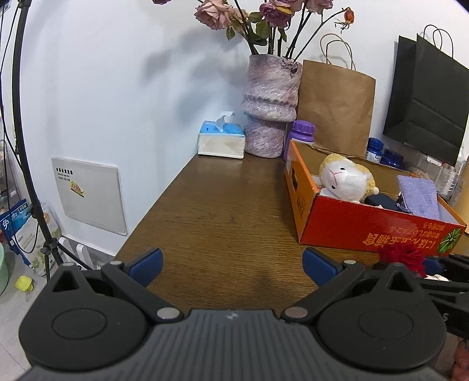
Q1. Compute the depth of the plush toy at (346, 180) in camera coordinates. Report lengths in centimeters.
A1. About 25.1 cm from the camera.

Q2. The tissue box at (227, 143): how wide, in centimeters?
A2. I'd estimate 9.9 cm.

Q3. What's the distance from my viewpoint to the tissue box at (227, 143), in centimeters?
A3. It's about 45.8 cm away.

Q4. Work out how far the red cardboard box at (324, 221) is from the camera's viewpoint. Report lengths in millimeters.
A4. Roughly 230 mm.

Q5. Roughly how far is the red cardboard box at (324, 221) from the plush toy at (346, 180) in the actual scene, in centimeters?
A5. About 6.6 cm apart.

